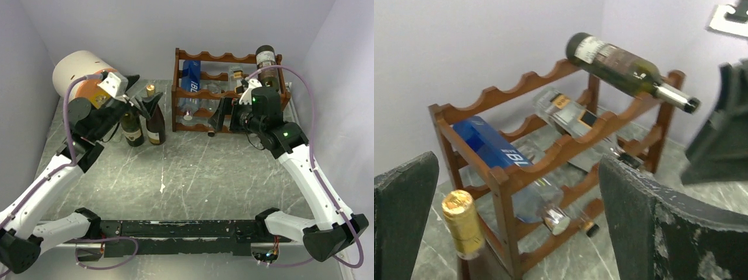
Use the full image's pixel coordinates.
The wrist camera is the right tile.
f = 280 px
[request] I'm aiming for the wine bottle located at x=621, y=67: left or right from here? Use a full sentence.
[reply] Aligning the TCP with the wine bottle located at x=621, y=67 requires a shift to the right.
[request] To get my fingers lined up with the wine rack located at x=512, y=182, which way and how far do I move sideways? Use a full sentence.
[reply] The horizontal offset in the image from the tool tip to the wine rack located at x=512, y=182 is 15mm left.
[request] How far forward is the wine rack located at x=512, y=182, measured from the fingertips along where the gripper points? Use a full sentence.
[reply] Along the gripper's pointing direction, the wine rack located at x=512, y=182 lies ahead of the fingertips by 93mm.
